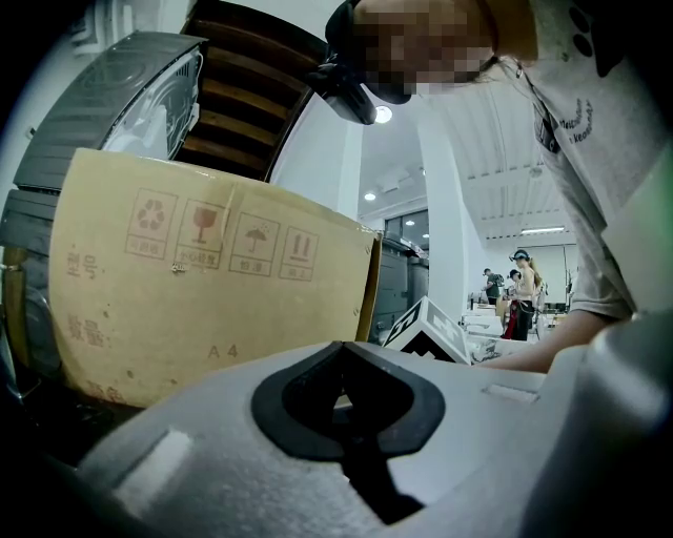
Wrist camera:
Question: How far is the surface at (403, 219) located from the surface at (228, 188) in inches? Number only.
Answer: 272.3

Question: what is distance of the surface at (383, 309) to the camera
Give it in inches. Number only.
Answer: 31.0

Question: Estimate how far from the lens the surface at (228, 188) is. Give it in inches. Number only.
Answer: 5.7

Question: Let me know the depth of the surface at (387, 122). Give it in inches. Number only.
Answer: 121.7

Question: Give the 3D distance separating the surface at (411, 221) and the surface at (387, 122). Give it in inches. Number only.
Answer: 147.0

